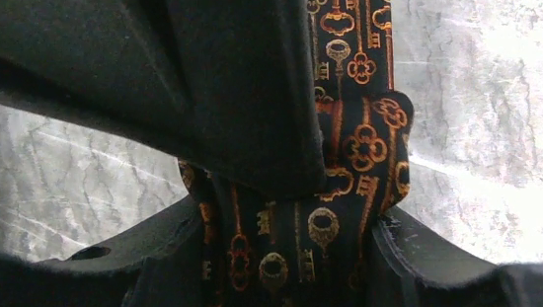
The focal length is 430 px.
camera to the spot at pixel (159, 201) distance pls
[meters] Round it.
Around 0.17 m.

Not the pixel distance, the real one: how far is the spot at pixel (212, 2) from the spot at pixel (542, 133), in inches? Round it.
The distance is about 5 in.

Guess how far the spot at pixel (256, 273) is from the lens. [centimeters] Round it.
The depth is 11 cm.

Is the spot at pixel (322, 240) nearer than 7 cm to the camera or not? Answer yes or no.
no

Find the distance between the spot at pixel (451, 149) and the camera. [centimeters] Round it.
I'd estimate 15 cm.

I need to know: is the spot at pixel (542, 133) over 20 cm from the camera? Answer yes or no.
no

